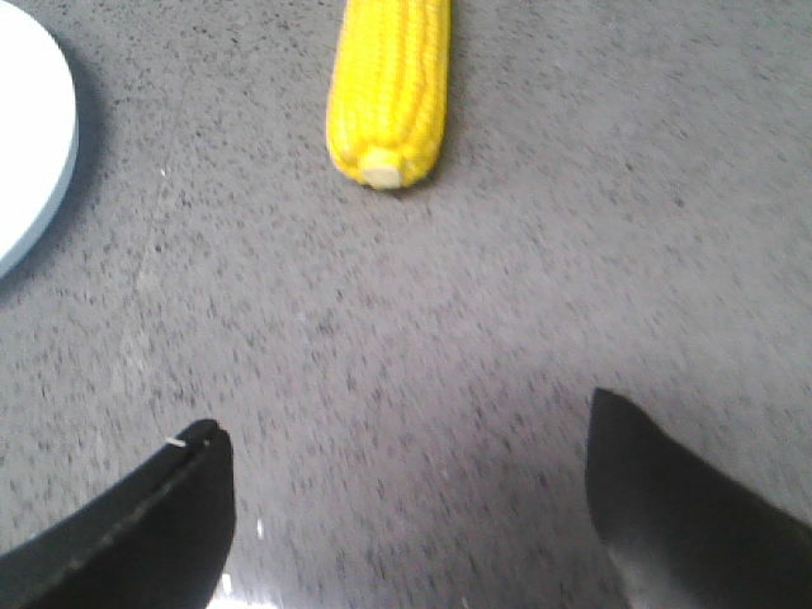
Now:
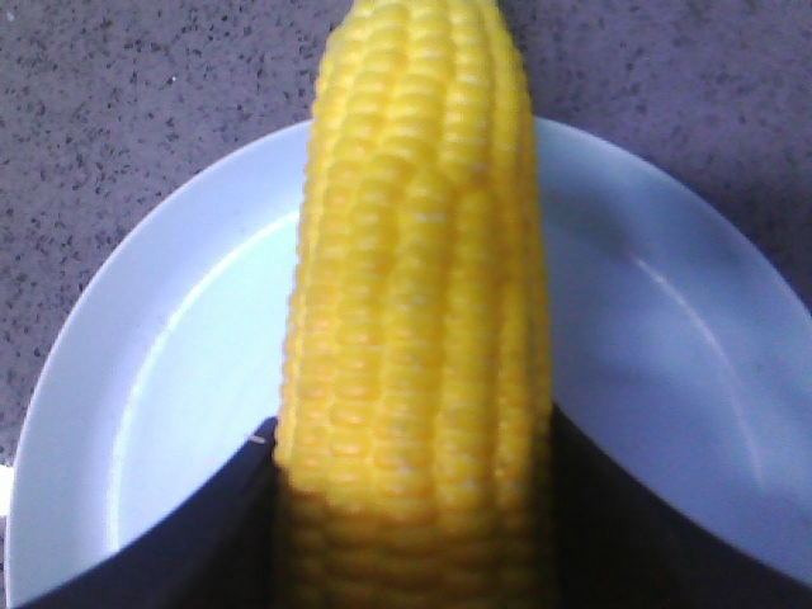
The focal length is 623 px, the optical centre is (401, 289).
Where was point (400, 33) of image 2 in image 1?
out of view
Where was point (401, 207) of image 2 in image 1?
out of view
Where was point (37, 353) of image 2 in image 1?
out of view
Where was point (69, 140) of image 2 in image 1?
out of view
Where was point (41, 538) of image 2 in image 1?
out of view
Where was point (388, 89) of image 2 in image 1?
out of view
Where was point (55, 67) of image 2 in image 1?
out of view
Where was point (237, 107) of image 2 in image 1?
out of view
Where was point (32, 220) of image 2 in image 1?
out of view
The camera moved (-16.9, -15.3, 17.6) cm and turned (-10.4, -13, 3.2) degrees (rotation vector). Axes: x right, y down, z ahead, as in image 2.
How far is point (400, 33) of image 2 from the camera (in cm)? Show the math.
Match in image 1: out of view, so can't triangulate
Depth by eye ≈ 10.5 cm
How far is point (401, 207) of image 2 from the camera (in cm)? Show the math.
Match in image 1: out of view, so can't triangulate
Depth by eye ≈ 9.6 cm
